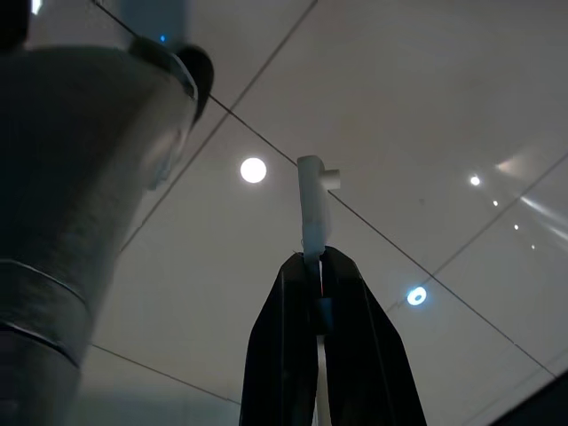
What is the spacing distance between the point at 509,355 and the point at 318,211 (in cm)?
104.1

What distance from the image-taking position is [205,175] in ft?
2.04

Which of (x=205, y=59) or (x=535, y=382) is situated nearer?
(x=205, y=59)

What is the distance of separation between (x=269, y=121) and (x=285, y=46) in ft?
0.39

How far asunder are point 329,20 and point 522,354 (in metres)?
0.92

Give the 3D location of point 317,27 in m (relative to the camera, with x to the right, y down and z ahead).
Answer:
(0.052, -0.283, 0.556)

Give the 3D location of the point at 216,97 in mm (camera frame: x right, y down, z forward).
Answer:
(-108, -179, 576)

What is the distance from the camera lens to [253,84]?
57.7 cm

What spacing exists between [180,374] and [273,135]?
58.1cm

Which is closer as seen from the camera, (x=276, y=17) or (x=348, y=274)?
(x=348, y=274)

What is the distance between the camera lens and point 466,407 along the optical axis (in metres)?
0.93

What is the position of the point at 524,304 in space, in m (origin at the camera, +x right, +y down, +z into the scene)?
(0.582, 0.233, 0.861)

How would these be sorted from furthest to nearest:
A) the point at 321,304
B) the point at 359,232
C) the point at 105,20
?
the point at 359,232, the point at 105,20, the point at 321,304

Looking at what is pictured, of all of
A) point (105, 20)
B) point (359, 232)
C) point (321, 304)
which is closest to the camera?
point (321, 304)

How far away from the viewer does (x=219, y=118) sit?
58.9 cm

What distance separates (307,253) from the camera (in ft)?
0.32

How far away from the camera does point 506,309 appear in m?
0.86

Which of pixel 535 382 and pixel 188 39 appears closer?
pixel 188 39

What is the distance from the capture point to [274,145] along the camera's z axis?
0.62 m

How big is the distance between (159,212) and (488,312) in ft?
2.56

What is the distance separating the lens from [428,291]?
0.80 m

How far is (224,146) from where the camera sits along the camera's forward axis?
60.8cm

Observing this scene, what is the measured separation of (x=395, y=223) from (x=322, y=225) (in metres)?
0.66
